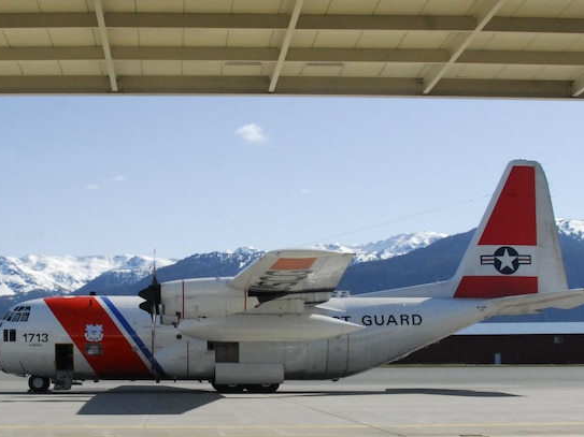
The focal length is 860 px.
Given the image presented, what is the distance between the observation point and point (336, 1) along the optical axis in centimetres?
1110

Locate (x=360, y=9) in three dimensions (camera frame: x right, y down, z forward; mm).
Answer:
(844, -2640, 11338)

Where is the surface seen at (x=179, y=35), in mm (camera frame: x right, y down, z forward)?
(-1515, -2427, 11596)

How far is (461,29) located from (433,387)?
24.3 m

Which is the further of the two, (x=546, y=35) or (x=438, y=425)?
(x=438, y=425)

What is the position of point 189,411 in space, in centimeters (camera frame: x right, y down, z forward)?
(-245, 467, 2039)

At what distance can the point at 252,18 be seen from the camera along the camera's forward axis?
11.2m

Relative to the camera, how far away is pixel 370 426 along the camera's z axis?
16723 mm

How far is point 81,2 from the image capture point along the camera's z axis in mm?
10705

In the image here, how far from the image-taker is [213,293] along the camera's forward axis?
2712cm

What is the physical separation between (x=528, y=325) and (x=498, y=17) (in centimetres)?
7192

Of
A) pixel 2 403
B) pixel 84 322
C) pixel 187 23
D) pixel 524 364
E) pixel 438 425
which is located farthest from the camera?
pixel 524 364

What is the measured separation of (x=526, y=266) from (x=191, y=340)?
41.7 ft

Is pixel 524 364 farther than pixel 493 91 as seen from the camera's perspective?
Yes

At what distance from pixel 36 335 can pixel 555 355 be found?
54459 millimetres

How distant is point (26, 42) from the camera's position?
37.7 feet

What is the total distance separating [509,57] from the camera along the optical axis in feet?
41.1

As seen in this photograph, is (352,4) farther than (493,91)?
No

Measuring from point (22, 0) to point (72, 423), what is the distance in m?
9.13

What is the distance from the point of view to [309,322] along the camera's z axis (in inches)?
1123

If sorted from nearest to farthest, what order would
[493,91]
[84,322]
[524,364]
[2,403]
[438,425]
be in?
[493,91] → [438,425] → [2,403] → [84,322] → [524,364]

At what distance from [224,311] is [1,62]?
16.4 metres

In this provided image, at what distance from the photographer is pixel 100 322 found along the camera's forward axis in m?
29.0
